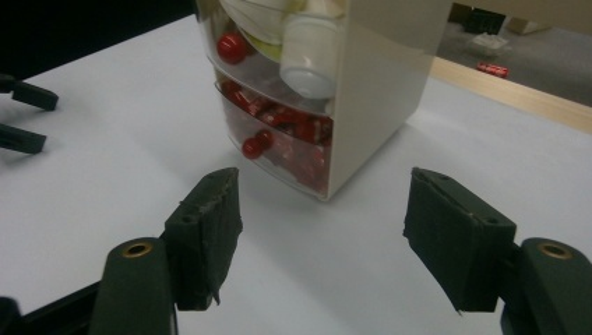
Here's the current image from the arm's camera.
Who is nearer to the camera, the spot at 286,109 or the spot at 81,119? the spot at 286,109
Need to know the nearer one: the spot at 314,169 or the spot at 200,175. the spot at 314,169
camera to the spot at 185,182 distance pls 28.8 cm
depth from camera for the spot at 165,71 42.2 cm
